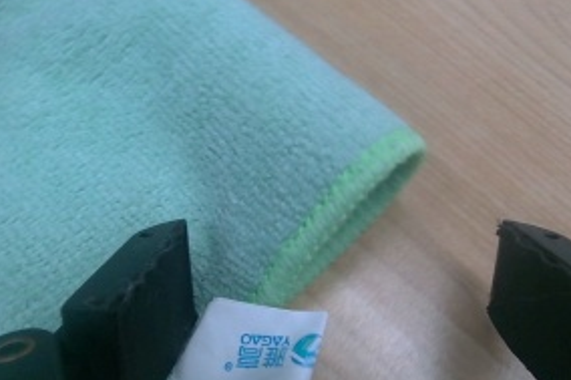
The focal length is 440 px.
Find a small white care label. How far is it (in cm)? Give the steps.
Pixel: (248, 358)
Endpoints: (188, 346), (314, 363)
Size in the image = √((314 − 188)² + (363 − 346)²) = 127 px
Real size ≈ 2.3 cm
Distance from the camera = focal length × real size ÷ size in the image = 440 × 2.3 ÷ 127 = 8.0 cm
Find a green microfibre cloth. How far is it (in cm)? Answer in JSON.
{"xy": [143, 111], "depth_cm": 9.9}
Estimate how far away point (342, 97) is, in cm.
10.5
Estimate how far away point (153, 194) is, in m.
0.094
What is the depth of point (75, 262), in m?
0.089
